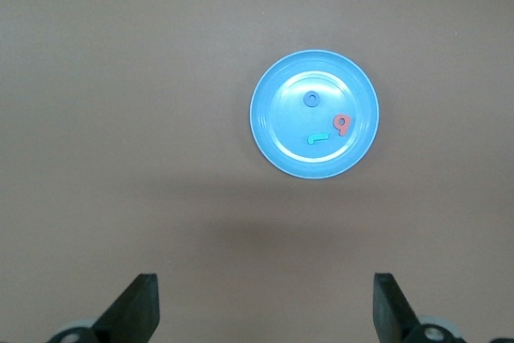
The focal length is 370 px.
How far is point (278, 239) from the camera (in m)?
0.604
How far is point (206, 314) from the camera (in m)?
0.615
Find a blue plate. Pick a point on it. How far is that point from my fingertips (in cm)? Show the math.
Where the fingertips would meet: at (267, 280), depth ≈ 16.4 cm
Blue plate: at (313, 106), depth ≈ 57.6 cm
Forward = object depth - fingertip depth = 57.6 - 16.4 = 41.2 cm
Right of the fingertips ≈ 4.6 cm
Down from the fingertips ≈ -12.0 cm
Total distance = sqrt(forward^2 + right^2 + down^2) = sqrt(41.2^2 + 4.6^2 + (-12.0)^2) = 43.2 cm
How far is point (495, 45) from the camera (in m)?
0.579
